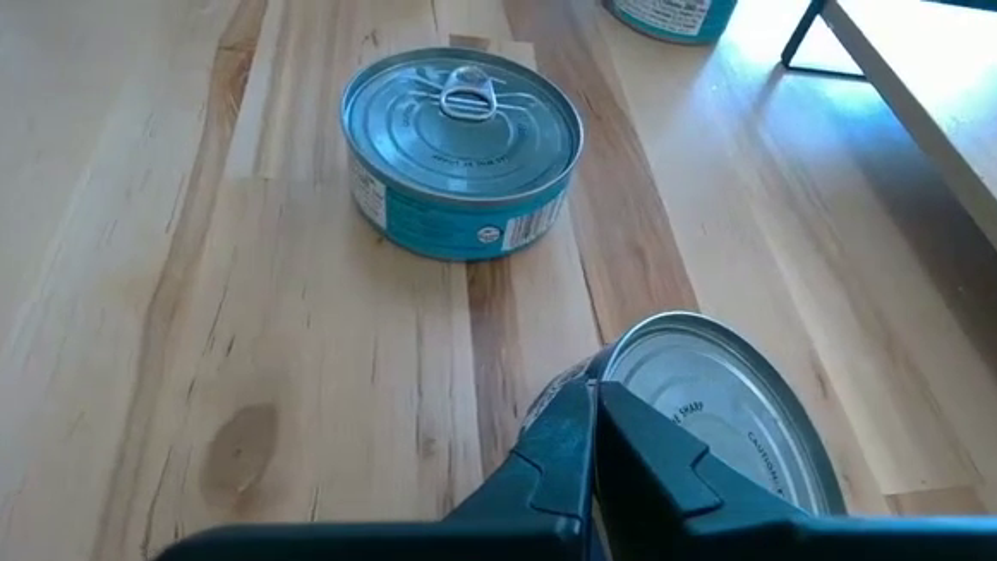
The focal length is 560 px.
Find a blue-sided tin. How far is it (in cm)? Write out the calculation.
Pixel: (460, 126)
Edge pixels: (350, 154), (579, 154)
Span in the image = 579 − 350 = 229 px
Physical span ≈ 7.8 cm
Distance from the camera = focal length × physical span / span in the image = 560 × 7.8 / 229 = 19.1 cm
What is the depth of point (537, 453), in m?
0.07
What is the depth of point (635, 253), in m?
0.23
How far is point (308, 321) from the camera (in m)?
0.18
